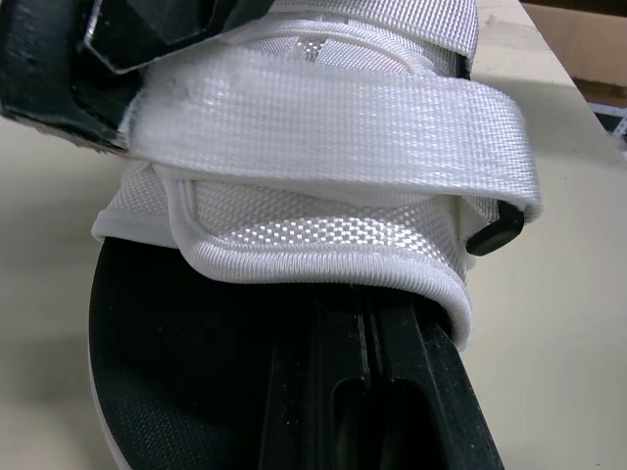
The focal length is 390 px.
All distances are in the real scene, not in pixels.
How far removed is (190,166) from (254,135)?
11 mm

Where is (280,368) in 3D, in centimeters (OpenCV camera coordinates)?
(-0.5, 2.1, 6.0)

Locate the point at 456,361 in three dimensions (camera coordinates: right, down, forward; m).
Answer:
(0.023, 0.021, 0.063)

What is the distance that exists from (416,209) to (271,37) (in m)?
0.046

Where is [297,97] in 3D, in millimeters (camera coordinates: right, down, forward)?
(-3, -23, 65)

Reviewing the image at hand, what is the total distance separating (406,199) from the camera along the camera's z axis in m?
0.067

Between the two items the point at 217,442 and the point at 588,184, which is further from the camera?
the point at 588,184

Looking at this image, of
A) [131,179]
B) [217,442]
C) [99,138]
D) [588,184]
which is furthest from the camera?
[588,184]

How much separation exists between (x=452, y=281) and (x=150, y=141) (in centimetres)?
5.6

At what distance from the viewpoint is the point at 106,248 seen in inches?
3.96

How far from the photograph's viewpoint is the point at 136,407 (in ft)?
0.270

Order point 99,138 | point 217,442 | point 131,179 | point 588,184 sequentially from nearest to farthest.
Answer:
point 99,138, point 217,442, point 131,179, point 588,184

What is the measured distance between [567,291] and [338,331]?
0.336 feet

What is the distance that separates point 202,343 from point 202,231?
0.031 metres

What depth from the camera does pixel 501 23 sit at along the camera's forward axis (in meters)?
0.312

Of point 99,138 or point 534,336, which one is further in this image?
point 534,336

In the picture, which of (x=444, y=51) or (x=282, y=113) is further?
(x=444, y=51)

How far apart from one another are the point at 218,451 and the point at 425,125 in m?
0.074

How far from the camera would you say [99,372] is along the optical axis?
0.086 m

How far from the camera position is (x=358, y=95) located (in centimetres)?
6.7

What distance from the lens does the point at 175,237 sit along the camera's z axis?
2.78 inches

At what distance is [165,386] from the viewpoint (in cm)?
8.4

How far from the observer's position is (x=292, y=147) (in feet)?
0.208
